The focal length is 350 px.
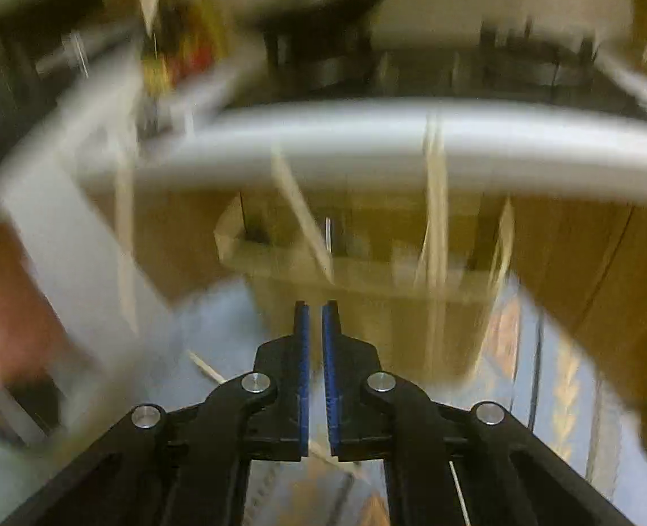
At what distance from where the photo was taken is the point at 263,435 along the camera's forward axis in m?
0.070

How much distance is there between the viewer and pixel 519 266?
0.434 metres

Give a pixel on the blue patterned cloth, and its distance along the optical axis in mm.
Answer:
[573, 401], 222 mm

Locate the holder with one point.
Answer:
[363,293]

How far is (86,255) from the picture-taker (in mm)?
689

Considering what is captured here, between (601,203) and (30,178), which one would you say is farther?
(30,178)

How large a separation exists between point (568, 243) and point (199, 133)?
55.0 centimetres

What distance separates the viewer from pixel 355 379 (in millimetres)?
88

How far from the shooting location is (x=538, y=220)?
369 millimetres

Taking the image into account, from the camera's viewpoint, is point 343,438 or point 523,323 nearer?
point 343,438

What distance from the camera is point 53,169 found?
22.32 inches

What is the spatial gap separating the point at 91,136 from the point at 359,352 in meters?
0.828

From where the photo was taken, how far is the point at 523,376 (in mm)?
254

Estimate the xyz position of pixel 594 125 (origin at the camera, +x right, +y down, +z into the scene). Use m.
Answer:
(0.323, -0.151, 0.297)

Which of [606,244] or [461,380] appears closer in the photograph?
[461,380]

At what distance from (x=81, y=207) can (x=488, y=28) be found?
3.006 ft

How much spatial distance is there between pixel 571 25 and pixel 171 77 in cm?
101.1

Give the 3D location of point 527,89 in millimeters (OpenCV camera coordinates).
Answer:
(284, -230, 377)

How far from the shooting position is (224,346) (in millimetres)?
358

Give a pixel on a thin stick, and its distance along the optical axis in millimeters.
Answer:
(209, 369), 341 millimeters
